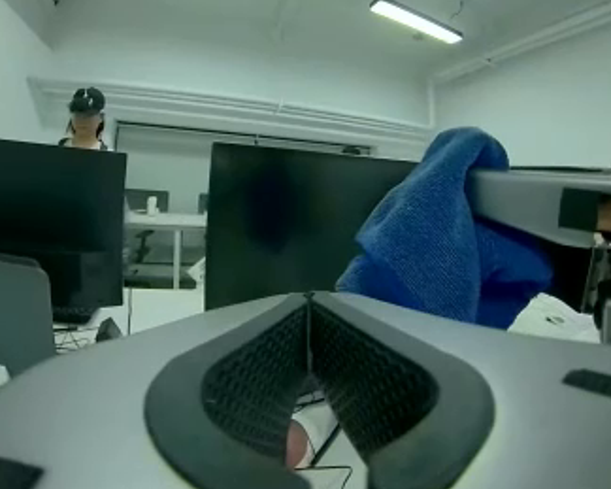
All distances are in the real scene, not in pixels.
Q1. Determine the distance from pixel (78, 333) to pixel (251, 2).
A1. 342.6 centimetres

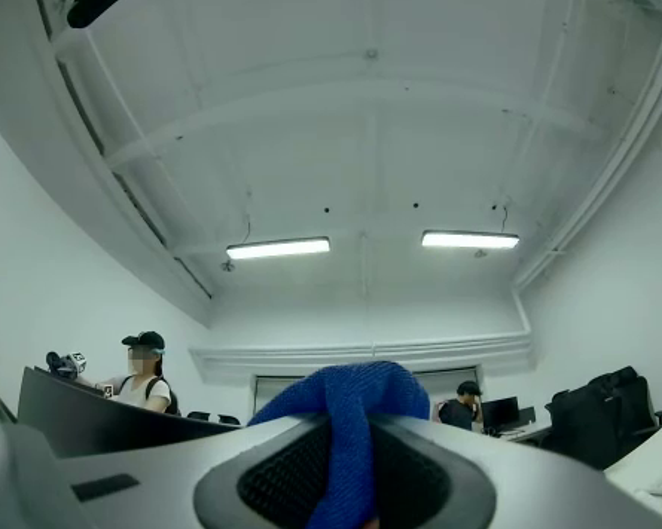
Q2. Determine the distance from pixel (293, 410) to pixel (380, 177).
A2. 263.1 centimetres

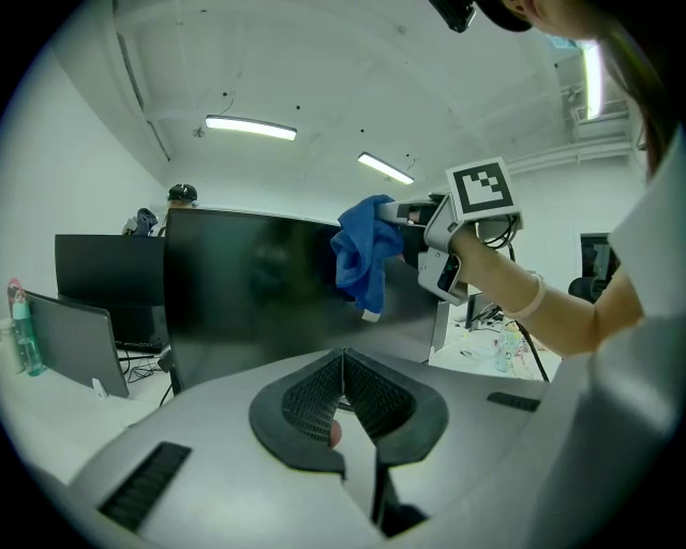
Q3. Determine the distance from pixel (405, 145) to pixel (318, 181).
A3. 186.5 centimetres

